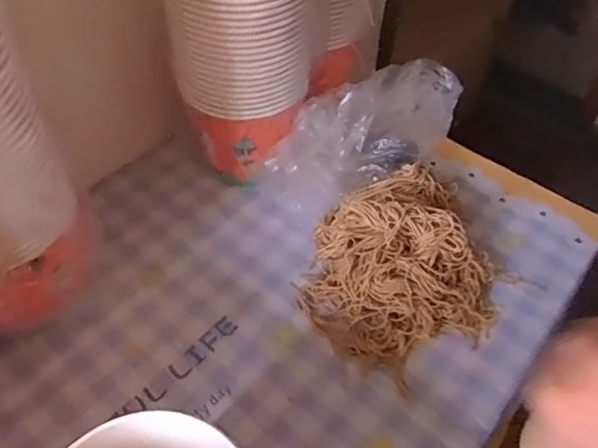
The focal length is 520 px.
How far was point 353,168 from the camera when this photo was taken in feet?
2.26

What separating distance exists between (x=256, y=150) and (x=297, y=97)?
9.3 cm

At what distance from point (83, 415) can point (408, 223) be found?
1.328ft

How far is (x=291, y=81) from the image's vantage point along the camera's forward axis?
602 mm

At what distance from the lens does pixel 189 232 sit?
0.67m

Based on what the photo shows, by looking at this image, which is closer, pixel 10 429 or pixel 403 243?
pixel 10 429

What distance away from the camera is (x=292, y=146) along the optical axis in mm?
621

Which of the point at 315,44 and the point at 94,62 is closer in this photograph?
the point at 315,44

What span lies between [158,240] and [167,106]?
0.21 metres

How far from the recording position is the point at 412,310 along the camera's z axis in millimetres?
571

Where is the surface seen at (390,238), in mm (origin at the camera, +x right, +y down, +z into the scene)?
(106, 16, 598)

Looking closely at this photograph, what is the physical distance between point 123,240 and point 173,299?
111 mm

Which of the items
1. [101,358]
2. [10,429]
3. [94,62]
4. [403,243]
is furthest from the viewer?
[94,62]

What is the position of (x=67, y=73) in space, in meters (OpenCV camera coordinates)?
(-0.313, -0.203, 0.697)

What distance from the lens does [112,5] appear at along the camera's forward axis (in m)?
0.65

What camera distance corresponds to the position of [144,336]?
57.9 cm

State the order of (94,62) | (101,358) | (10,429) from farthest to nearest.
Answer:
1. (94,62)
2. (101,358)
3. (10,429)

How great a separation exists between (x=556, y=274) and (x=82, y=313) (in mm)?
582

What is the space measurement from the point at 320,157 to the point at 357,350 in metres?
0.24

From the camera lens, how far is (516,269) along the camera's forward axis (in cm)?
68.2

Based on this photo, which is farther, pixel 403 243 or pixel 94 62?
pixel 94 62

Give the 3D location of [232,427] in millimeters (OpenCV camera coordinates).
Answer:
(-67, 204, 517)

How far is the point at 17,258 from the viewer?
464mm
